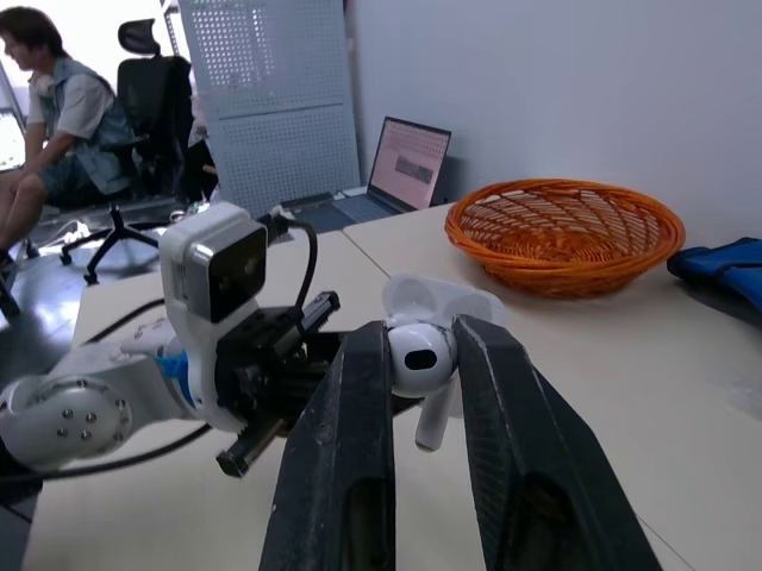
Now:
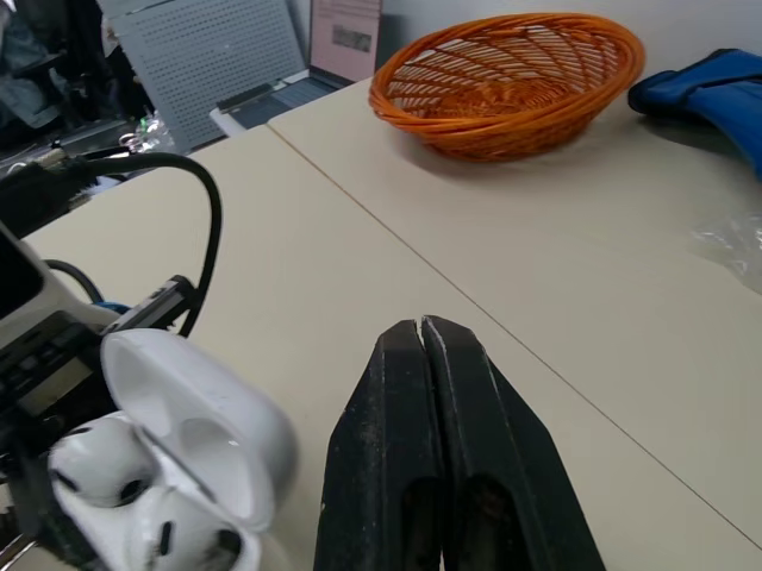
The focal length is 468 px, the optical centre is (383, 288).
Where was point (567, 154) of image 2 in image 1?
[614, 301]
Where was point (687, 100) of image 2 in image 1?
[722, 275]
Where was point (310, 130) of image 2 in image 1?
[381, 243]
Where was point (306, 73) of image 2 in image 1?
[364, 189]
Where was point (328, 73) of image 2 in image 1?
[386, 193]
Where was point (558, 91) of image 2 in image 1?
[605, 246]
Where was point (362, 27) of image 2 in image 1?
[425, 163]
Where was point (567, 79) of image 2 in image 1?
[612, 238]
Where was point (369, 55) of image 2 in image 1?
[428, 186]
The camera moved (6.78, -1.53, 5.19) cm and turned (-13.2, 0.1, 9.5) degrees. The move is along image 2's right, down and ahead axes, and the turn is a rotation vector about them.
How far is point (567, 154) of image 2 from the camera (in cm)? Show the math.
Match in image 1: (614, 301)
Lens distortion: small
Without the rotation = (614, 301) rotated by (13.2, -0.1, -9.5) degrees = (610, 152)
Parallax in x = 610 - 567 = 43 px
Pixels from centre = 610 - 383 = 227 px
Depth = (focal length × move right - pixels from centre × move ahead) / parallax = (468 × 6.78 - 227 × 5.19) / 43 = (3173.04 - 1178.13) / 43 = 1994.91 / 43 = 46.4 cm
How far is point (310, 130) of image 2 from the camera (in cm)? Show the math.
Match in image 1: (381, 243)
Lens distortion: small
Without the rotation = (381, 243) rotated by (13.2, -0.1, -9.5) degrees = (363, 131)
Parallax in x = 363 - 310 = 53 px
Pixels from centre = 363 - 383 = -20 px
Depth = (focal length × move right - pixels from centre × move ahead) / parallax = (468 × 6.78 - (-20) × 5.19) / 53 = (3173.04 - (-103.8)) / 53 = 3276.84 / 53 = 61.8 cm
